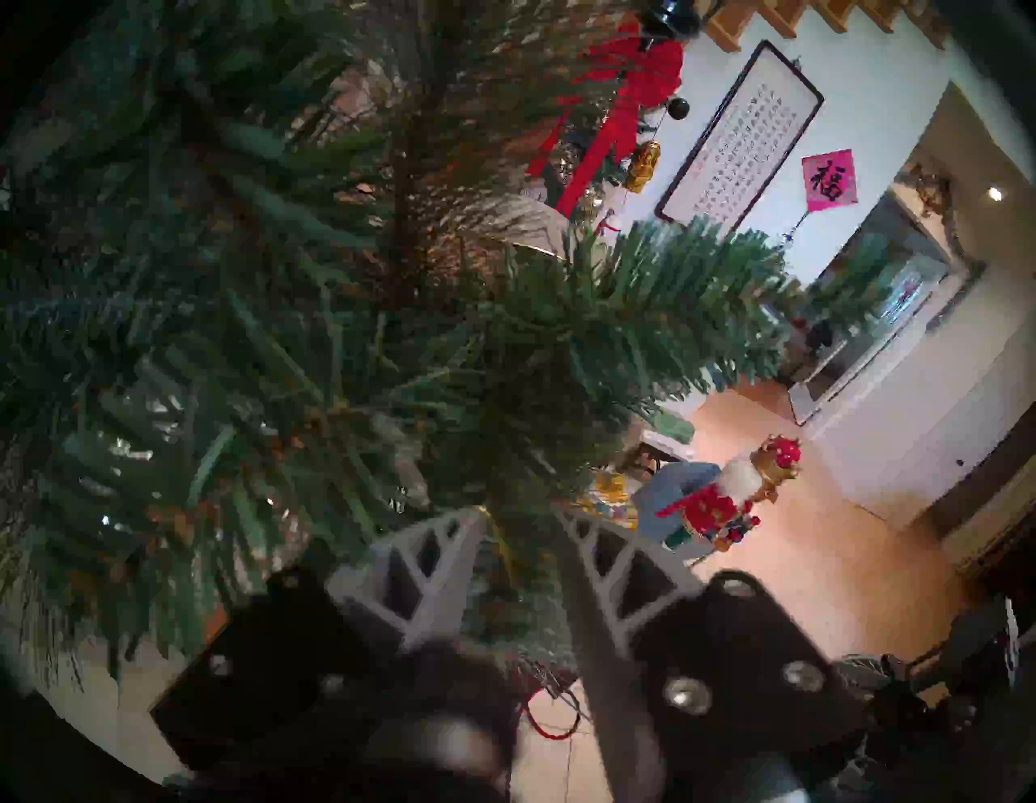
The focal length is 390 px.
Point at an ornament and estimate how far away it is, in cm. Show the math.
Pixel: (642, 168)
Endpoints: (633, 192), (653, 140)
Size in the image = √((653 - 633)² + (192 - 140)²) = 56 px
Physical size ≈ 12.3 cm
Depth = focal length · physical size / size in the image = 390 · 12.3 / 56 = 85.7 cm
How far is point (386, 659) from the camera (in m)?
0.063
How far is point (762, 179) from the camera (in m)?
1.295
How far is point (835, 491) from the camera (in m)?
3.021
